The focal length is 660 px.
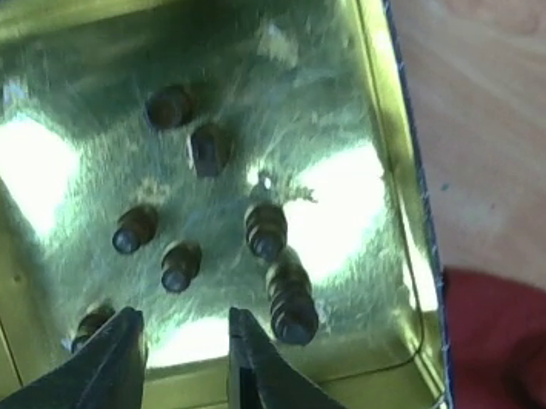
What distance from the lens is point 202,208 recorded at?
26.2cm

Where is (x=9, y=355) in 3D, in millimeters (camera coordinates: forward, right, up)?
(267, -111, -64)

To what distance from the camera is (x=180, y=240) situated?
26.4 centimetres

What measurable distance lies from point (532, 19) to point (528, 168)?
5.5 centimetres

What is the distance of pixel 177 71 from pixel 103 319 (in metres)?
0.104

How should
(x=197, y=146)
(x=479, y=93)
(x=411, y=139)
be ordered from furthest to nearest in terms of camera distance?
(x=479, y=93), (x=197, y=146), (x=411, y=139)

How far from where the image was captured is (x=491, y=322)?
27.2 cm

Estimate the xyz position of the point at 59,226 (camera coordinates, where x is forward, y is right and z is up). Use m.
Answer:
(0.263, -0.087, -0.009)

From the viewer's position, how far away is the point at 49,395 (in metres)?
0.088

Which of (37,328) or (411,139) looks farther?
(37,328)

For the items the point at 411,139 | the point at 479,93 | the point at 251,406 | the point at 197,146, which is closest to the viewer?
the point at 251,406

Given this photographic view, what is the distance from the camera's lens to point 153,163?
10.16 inches

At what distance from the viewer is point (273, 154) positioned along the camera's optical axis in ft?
0.846

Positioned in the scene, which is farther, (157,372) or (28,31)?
(157,372)

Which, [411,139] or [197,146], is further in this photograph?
[197,146]

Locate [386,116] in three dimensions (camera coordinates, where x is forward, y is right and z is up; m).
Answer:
(0.242, 0.040, 0.031)

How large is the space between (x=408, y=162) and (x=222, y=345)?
112 mm

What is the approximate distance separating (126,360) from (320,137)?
16.0cm

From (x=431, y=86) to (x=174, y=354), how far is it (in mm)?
148

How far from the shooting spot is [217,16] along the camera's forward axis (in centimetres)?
24.7

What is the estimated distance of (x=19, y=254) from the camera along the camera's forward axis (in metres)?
0.264

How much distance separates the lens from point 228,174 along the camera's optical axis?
0.851 ft

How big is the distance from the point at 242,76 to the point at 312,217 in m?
0.061
